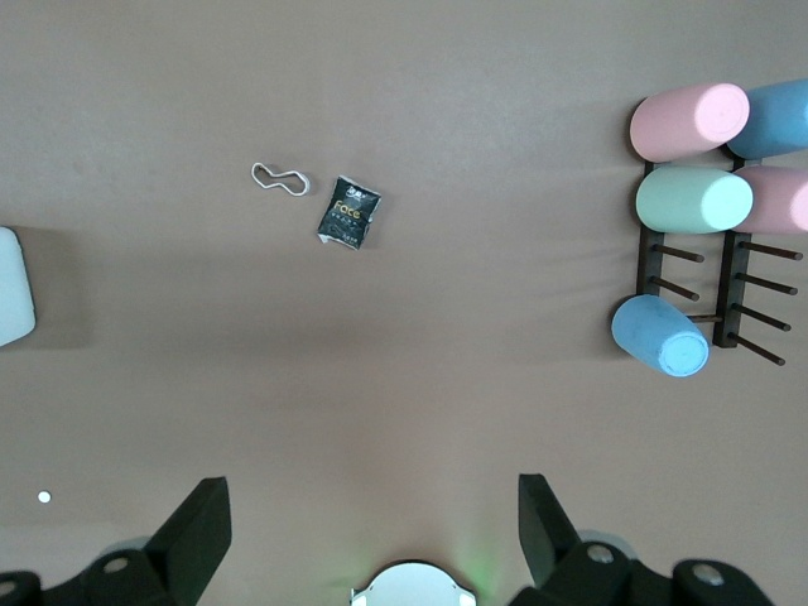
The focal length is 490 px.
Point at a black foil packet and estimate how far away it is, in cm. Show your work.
Pixel: (347, 212)
Edge pixels: (337, 243), (360, 185)
Size in pixels = sqrt((360 - 337)^2 + (243 - 185)^2) = 62 px
Physical size: about 7.4 cm
Distance from the camera = focal length * physical size / size in pixels = 490 * 7.4 / 62 = 58.5 cm
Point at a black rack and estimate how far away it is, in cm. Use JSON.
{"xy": [731, 291], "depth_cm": 60.8}
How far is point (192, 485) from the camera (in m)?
0.702
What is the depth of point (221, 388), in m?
0.661
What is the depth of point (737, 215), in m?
0.469
